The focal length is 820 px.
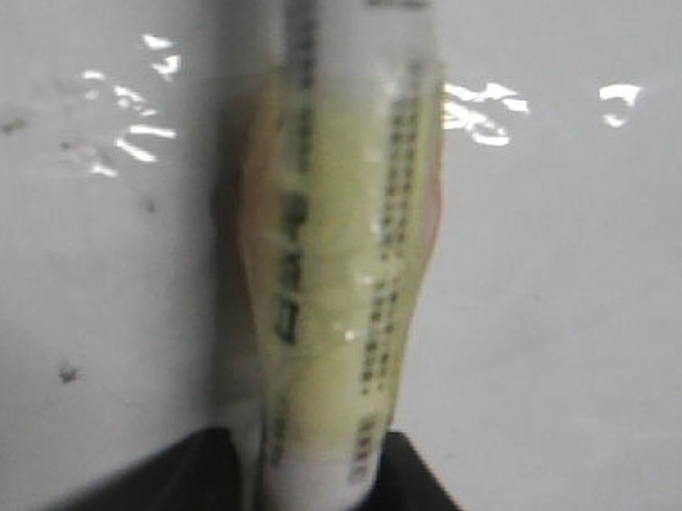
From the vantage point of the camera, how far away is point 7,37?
0.315 feet

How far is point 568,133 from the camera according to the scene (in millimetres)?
139

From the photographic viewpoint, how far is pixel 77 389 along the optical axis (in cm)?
11.3

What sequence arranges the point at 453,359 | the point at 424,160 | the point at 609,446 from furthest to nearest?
the point at 609,446, the point at 453,359, the point at 424,160

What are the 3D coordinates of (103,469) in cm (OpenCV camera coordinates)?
(-3.4, 3.1, 11.8)

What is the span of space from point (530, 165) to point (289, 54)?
0.059m

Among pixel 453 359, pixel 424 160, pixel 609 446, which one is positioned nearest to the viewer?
pixel 424 160

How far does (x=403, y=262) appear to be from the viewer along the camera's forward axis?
9.8 cm

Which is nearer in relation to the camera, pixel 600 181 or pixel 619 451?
pixel 600 181

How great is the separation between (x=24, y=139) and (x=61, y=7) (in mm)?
17

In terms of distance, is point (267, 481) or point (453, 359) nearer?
point (267, 481)

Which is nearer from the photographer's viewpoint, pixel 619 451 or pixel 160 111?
pixel 160 111

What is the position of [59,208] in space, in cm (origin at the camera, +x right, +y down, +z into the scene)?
(-3.6, -0.6, 10.5)

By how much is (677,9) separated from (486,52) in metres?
0.038

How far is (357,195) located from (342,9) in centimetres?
2.0

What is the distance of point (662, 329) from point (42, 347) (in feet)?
0.380

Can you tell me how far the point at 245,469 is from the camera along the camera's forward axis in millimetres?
127

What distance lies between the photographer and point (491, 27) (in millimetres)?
126

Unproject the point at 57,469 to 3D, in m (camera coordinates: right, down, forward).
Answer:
(-0.040, 0.030, 0.115)

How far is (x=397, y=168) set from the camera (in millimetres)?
93

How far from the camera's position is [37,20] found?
97 mm

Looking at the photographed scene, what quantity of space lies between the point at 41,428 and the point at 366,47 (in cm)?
6.8

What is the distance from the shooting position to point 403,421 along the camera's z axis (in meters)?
0.142
